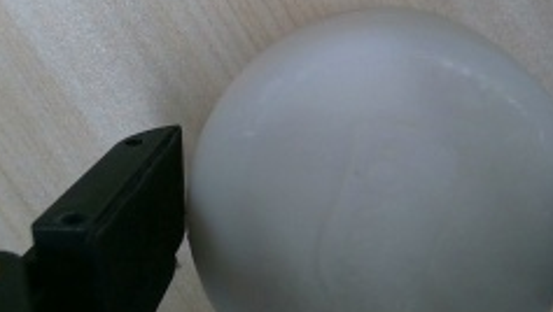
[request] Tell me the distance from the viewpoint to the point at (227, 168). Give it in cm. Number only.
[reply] 7.3
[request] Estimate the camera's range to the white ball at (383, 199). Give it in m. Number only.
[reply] 0.070
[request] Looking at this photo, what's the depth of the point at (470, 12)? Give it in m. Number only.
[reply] 0.102
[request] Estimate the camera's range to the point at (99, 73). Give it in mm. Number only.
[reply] 110
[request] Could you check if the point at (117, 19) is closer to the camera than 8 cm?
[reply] No.
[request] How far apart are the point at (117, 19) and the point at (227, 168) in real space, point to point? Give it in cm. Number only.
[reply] 5.2
